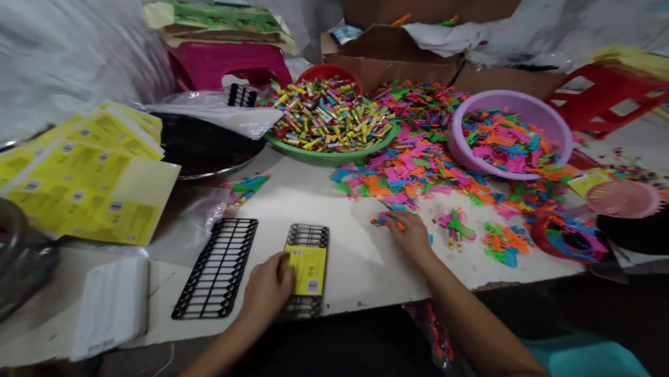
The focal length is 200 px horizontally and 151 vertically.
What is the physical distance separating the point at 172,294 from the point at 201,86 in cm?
58.9

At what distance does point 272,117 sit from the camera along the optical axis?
0.398m

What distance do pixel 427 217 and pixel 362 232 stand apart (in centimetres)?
17.9

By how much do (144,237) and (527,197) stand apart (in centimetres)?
94.9

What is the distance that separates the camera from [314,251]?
409 mm

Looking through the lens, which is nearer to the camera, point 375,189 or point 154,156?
point 154,156

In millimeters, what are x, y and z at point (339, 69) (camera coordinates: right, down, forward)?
(18, -518, 635)

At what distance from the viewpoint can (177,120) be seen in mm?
358

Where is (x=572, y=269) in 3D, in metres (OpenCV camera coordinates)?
(0.555, 0.250, 0.449)

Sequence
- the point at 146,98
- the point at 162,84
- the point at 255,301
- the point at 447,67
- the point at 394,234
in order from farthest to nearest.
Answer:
the point at 447,67 > the point at 162,84 > the point at 146,98 > the point at 394,234 > the point at 255,301

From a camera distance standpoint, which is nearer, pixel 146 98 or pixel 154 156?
pixel 154 156

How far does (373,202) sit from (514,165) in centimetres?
37.8

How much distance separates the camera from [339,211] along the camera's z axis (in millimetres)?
496

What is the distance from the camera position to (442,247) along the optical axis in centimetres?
45.7

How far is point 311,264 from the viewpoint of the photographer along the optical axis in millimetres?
393

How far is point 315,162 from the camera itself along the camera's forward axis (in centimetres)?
49.6

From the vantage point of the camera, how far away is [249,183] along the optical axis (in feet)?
1.670

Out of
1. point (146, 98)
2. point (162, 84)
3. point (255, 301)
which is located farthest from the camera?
point (162, 84)

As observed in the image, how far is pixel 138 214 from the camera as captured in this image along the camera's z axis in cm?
40.0

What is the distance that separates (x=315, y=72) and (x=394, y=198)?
1.934 feet

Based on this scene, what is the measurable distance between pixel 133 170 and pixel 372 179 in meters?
0.496

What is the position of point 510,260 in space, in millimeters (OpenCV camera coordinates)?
(403, 216, 446)
